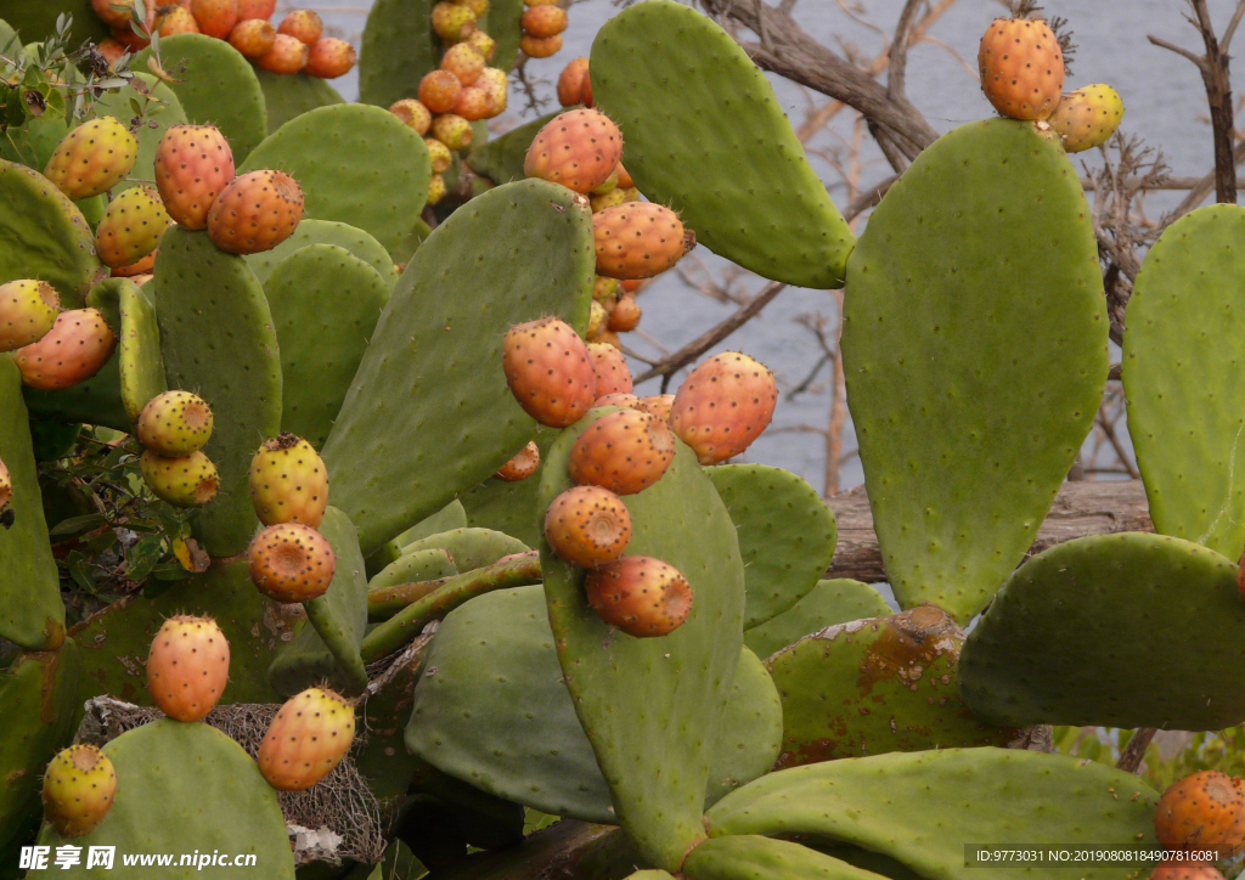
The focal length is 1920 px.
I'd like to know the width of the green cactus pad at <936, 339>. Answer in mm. About 191 millimeters, judging by the image.
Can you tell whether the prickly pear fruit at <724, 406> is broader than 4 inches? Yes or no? no
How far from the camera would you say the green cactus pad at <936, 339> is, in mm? 1401 millimeters, roughly.
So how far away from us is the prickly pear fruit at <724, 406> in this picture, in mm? That's 1215 millimeters.
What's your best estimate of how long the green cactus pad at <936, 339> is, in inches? Approximately 14.1 inches.
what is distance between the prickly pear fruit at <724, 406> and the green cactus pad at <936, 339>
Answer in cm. My estimate is 25.4 centimeters.
